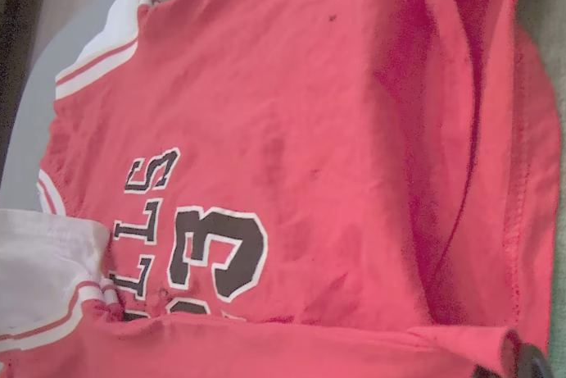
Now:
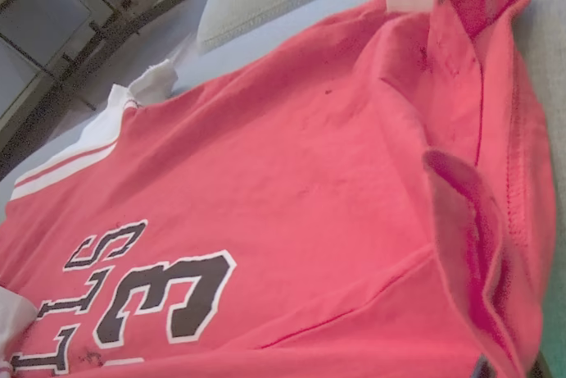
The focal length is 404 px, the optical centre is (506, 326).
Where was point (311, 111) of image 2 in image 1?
[312, 115]
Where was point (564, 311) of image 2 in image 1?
out of view
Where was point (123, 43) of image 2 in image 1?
out of view
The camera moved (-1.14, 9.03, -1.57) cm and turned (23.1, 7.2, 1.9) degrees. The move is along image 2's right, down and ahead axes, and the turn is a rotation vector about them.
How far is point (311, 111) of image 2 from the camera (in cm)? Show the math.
Match in image 1: (312, 115)
Lens distortion: small
With the camera's turn undone = (312, 115) rotated by (-23.1, -7.2, -1.9) degrees = (268, 294)
Parallax in y = 294 − 111 = 183 px
Pixels from centre = 294 − 326 = -32 px
Depth = (focal length × move down − pixels from centre × move ahead) ÷ parallax = (404 × 9.03 − (-32) × (-1.57)) ÷ 183 = (3648.12 − 50.24) ÷ 183 = 3597.88 ÷ 183 = 19.7 cm
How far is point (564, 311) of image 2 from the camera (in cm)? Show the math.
Match in image 1: out of view, so can't triangulate
Depth by eye ≈ 12.0 cm
